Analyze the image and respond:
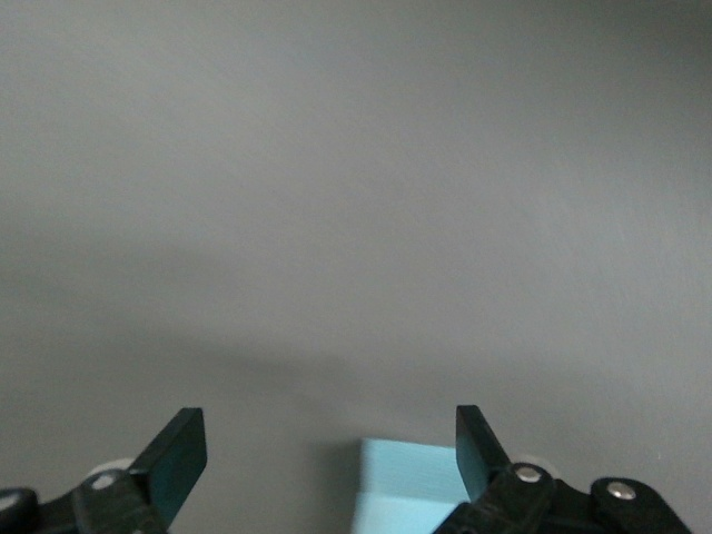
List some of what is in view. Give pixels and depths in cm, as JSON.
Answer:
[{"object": "blue block", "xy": [409, 487], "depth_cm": 23.8}]

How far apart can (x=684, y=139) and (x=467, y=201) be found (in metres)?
0.130

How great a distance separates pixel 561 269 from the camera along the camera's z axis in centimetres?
25.2

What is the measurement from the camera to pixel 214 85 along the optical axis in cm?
24.3

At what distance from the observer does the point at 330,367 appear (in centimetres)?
25.6

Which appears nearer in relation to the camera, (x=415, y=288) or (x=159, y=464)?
(x=159, y=464)

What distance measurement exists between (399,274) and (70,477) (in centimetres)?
23.9

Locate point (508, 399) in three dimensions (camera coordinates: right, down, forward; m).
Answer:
(0.090, 0.077, 0.258)

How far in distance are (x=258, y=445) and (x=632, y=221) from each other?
10.21 inches

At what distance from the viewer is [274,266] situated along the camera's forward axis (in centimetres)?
25.2

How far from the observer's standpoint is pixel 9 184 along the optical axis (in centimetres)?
24.9

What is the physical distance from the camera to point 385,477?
0.796 ft

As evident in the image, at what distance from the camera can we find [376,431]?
26.0 centimetres

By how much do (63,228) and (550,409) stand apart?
1.015 feet

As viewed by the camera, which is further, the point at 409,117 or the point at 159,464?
the point at 409,117

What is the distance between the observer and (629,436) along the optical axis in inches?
10.32

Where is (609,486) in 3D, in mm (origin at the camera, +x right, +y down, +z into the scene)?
(58, 50, 99)
